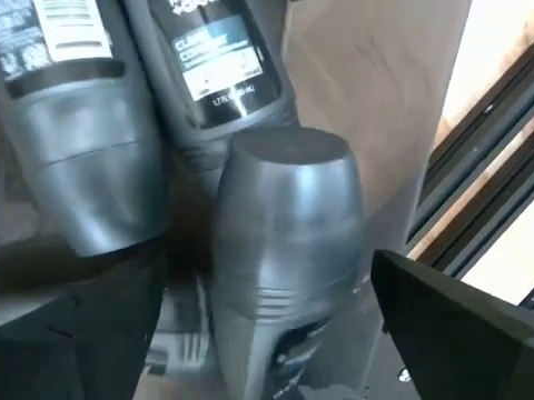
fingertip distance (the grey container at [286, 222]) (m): 0.027
